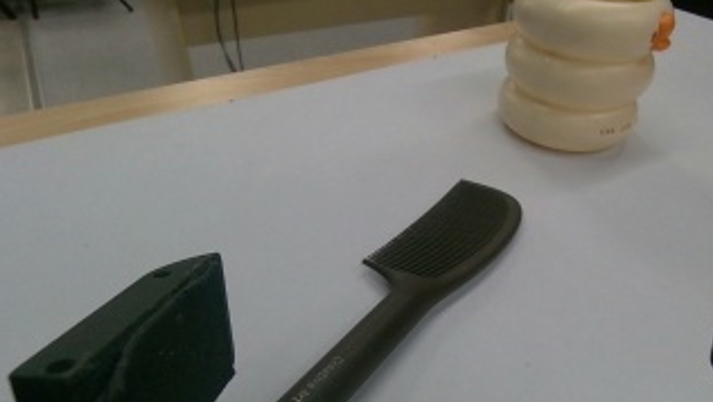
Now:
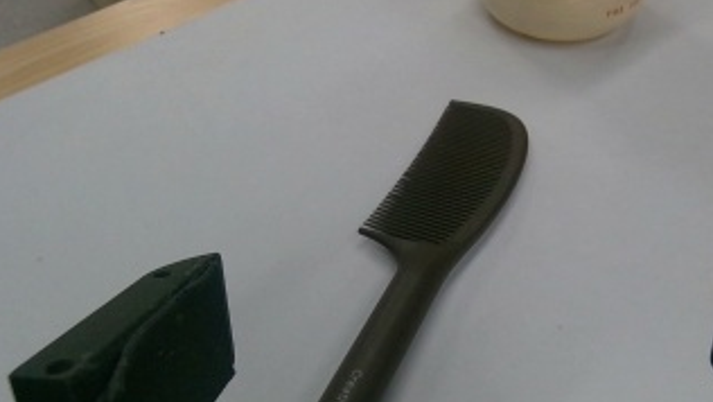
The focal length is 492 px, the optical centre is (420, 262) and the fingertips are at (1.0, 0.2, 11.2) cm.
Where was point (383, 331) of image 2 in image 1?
[368, 332]
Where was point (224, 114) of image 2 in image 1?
[268, 164]
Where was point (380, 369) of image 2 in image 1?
[360, 361]
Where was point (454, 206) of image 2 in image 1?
[448, 253]
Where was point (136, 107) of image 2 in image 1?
[195, 149]
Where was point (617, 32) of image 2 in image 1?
[611, 150]
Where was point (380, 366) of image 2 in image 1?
[360, 359]
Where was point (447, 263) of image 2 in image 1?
[436, 294]
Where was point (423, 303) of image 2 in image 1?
[407, 320]
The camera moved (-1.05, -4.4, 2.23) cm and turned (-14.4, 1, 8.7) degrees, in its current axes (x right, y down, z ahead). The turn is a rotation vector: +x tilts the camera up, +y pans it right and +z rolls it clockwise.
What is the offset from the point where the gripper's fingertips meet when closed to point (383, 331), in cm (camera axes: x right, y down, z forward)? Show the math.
Match in image 1: (368, 332)
Lens distortion: small
Without the rotation = (368, 332) rotated by (14.4, -1, -8.7) degrees = (361, 216)
Parallax in y = 216 - 331 = -115 px
Pixels from centre = 216 - 262 = -46 px
Depth = (focal length * move down - pixels from centre * move ahead) / parallax = (492 * (-4.4) - (-46) * 2.23) / (-115) = (-2164.8 - (-102.58)) / (-115) = -2062.22 / (-115) = 17.9 cm
Right of the camera = (x - centre x) * depth / focal length = (383 - 420) * 17.9 / 492 = -1.3 cm
Down from the camera = (y - centre y) * depth / focal length = (331 - 262) * 17.9 / 492 = 2.5 cm
From the fingertips = (right, down, depth) - fingertips = (-1.3, 2.5, 17.9) - (1.0, 0.2, 11.2) = (-2.3, 2.3, 6.7) cm
Between the fingers? no
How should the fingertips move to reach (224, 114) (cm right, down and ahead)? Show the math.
Match in image 1: (268, 164)
Lens distortion: small
Without the rotation = (268, 164) rotated by (14.4, -1, -8.7) degrees = (222, 53)
Parallax in y = 53 - 114 = -61 px
Pixels from centre = 53 - 262 = -209 px
Depth = (focal length * move down - pixels from centre * move ahead) / parallax = (492 * (-4.4) - (-209) * 2.23) / (-61) = (-2164.8 - (-466.07)) / (-61) = -1698.73 / (-61) = 27.8 cm
Right of the camera = (x - centre x) * depth / focal length = (224 - 420) * 27.8 / 492 = -11.1 cm
Down from the camera = (y - centre y) * depth / focal length = (114 - 262) * 27.8 / 492 = -8.4 cm
From the fingertips = (right, down, depth) - fingertips = (-11.1, -8.4, 27.8) - (1.0, 0.2, 11.2) = (-12.1, -8.6, 16.6) cm
Between the fingers? no
